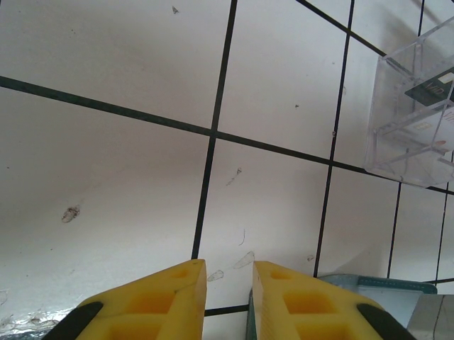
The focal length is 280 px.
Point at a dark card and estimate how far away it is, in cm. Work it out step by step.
Position in the image: (429, 91)
Opposite edges: (429, 79), (440, 101)
Size in the image = sqrt((440 - 429)**2 + (101 - 79)**2) = 25 px
Real size ~ 1.8 cm
Depth = focal length * real size / size in the image = 280 * 1.8 / 25 = 20.2 cm
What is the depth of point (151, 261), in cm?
14.0
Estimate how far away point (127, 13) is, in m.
0.13
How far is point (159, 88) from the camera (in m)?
0.14
